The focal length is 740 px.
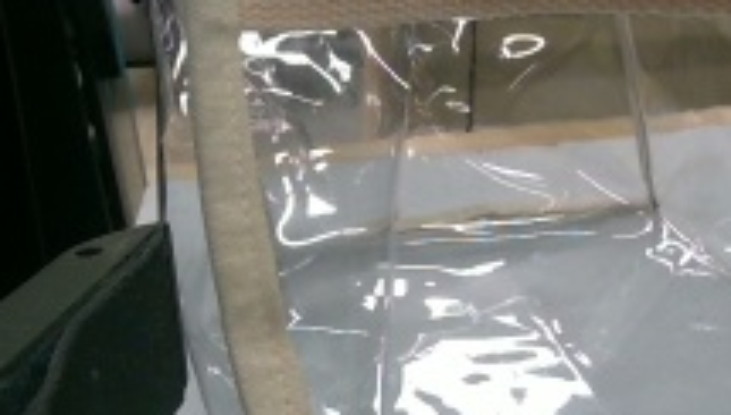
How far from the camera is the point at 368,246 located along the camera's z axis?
35.2 centimetres

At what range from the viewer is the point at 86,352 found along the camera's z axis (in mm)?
75

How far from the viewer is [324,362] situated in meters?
0.271

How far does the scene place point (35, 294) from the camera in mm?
79

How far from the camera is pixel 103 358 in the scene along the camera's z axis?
0.078 m

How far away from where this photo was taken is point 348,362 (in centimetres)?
27.1

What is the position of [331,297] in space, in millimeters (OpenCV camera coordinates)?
(-14, 38, 312)

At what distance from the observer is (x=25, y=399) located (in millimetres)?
66

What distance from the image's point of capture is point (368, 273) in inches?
13.00

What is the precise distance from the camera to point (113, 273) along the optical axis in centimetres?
8.4
